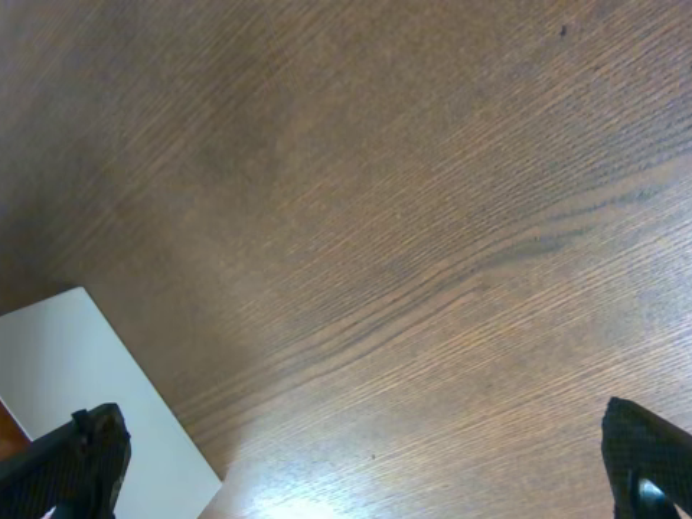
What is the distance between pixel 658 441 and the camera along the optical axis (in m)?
0.07

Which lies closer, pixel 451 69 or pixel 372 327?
pixel 451 69

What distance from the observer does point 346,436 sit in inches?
12.69

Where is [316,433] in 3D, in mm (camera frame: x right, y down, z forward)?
(-21, 122, 329)

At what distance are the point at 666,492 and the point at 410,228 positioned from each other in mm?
209

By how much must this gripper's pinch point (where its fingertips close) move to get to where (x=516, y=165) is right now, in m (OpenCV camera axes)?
(0.090, -0.085, 0.152)

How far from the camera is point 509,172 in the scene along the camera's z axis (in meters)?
0.25

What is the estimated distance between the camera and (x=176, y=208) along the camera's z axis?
0.32 meters

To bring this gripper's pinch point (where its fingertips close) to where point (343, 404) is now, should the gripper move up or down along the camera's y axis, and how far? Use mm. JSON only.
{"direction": "down", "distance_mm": 63}

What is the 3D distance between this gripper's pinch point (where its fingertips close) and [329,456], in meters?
0.26

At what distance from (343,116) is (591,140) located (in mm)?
132

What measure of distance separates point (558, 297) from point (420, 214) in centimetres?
9.0

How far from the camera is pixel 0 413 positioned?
12.24 inches

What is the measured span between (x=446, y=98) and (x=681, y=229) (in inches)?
5.37

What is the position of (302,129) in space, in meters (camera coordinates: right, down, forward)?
(-0.026, -0.077, 0.277)

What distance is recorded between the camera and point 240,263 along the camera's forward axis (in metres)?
0.31

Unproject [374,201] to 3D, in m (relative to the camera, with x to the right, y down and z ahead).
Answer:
(0.017, -0.034, 0.275)

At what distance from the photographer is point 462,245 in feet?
0.87

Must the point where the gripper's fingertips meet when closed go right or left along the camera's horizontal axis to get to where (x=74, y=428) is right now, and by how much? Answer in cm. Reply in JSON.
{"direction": "left", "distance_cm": 4.9}

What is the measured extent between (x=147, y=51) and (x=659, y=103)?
0.952ft

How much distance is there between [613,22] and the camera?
21.8 cm

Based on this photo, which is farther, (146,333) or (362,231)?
(146,333)

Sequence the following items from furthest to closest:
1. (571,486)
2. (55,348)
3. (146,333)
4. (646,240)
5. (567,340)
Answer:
1. (146,333)
2. (55,348)
3. (571,486)
4. (567,340)
5. (646,240)

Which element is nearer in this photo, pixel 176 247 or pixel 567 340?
pixel 567 340

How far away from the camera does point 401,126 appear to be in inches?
10.21

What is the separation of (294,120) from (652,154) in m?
0.19

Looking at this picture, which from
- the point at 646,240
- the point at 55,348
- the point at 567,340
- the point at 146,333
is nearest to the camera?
the point at 646,240
